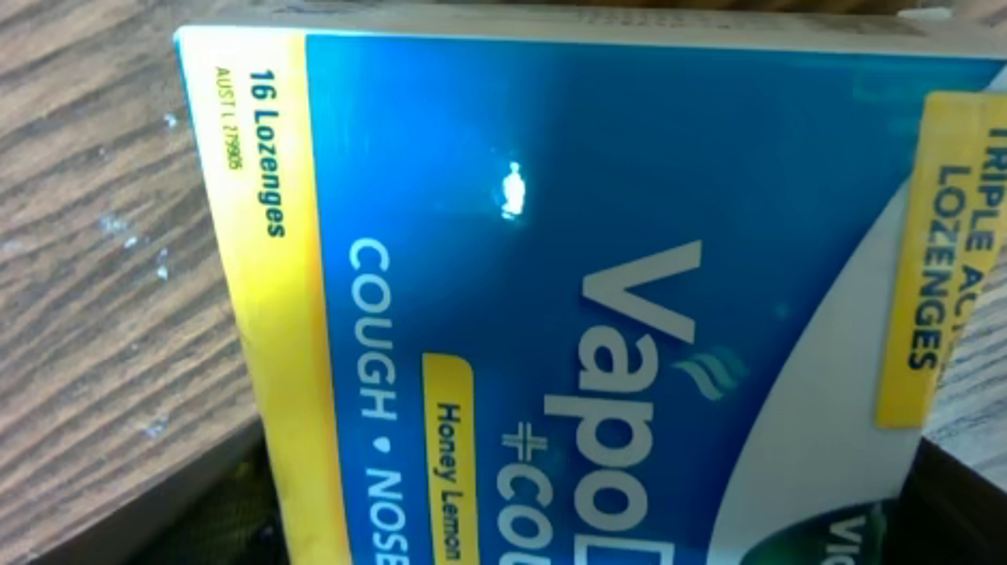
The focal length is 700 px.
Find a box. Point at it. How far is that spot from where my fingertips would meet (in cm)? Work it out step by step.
Where the fingertips would meet: at (570, 449), depth ≈ 9.5 cm
Box: at (600, 240), depth ≈ 6.1 cm
Ahead = object depth − fingertip depth = 6.1 − 9.5 = -3.4 cm
Right of the fingertips ≈ 0.3 cm
Down from the fingertips ≈ -3.1 cm
Straight-line distance = √(ahead² + right² + down²) = √((-3.4)² + 0.3² + (-3.1)²) = 4.6 cm
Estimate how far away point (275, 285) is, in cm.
6.6
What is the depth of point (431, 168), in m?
0.060
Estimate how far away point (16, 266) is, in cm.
10.6
